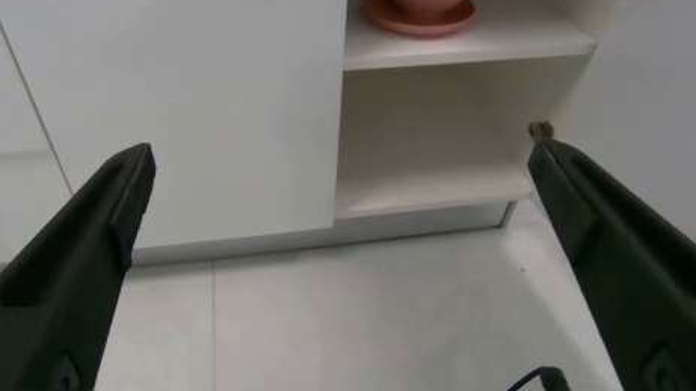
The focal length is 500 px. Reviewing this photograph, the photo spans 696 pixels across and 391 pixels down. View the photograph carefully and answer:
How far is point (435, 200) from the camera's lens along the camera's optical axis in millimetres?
853

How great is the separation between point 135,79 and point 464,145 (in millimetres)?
604

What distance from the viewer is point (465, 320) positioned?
83.4 cm

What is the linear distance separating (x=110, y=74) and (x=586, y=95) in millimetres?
660

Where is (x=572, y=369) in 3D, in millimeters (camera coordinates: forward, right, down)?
(792, 344, 267)

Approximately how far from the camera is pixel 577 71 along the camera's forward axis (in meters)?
0.77

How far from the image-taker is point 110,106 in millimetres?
591

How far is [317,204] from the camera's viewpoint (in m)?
0.77

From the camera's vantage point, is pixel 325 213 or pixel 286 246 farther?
pixel 286 246

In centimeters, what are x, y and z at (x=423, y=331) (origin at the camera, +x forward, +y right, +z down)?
(81.3, 11.9, 21.9)

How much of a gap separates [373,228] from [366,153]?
0.14m

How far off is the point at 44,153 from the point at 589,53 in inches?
30.28

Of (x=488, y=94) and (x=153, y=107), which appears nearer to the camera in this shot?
(x=153, y=107)

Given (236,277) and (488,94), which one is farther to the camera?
(488,94)

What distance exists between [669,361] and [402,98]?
3.182 feet

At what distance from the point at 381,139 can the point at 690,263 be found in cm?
86.4

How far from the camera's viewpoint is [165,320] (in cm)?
78.7

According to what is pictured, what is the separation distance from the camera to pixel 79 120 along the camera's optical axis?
595 millimetres

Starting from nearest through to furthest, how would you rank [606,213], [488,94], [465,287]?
[606,213] < [465,287] < [488,94]

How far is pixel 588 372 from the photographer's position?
2.594ft

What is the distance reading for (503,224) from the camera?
978mm

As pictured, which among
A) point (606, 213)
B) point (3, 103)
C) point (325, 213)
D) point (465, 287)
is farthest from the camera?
point (465, 287)

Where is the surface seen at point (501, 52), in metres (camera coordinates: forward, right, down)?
(0.711, 0.214, -0.202)
